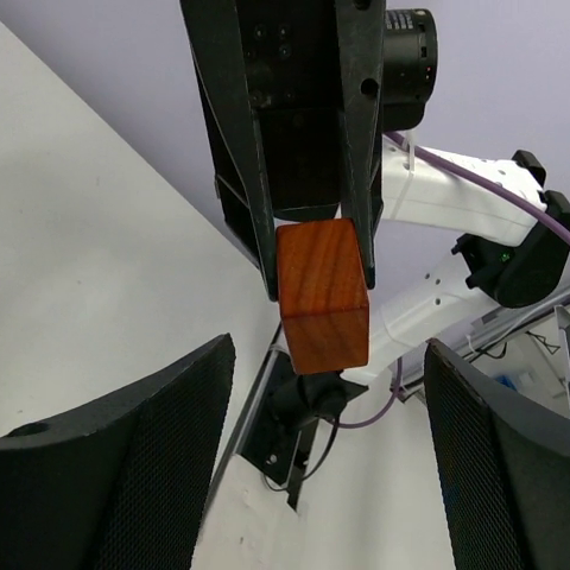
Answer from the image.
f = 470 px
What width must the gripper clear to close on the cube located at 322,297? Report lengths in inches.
1.2 inches

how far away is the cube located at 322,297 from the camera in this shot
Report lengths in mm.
156 millimetres

